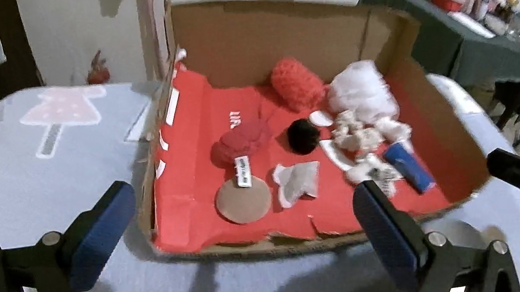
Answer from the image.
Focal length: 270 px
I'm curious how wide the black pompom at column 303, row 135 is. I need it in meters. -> roughly 0.039 m
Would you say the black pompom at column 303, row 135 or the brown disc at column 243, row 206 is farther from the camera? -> the black pompom
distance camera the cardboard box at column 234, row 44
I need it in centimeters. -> roughly 36.1 cm
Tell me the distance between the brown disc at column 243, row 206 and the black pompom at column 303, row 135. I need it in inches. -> roughly 4.1 in
